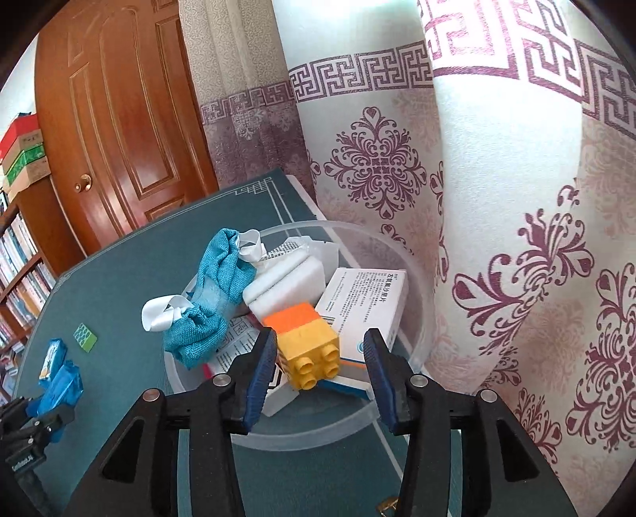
Query: Need depth of the spot at (444, 161) from the camera.
(A) 6 centimeters (B) 2 centimeters (C) 9 centimeters (D) 3 centimeters
Result: C
Query: What's the depth to the spot at (159, 385)?
(A) 8 centimeters (B) 18 centimeters (C) 4 centimeters
Result: B
Query: Find the distance between the spot at (476, 196) and the camera.
(A) 8 centimeters (B) 5 centimeters (C) 4 centimeters (D) 2 centimeters
Result: A
Query: What's the difference between how far the spot at (160, 141) is and how far the spot at (478, 363) is from the camera?
(A) 14 centimeters (B) 54 centimeters (C) 28 centimeters
Result: B
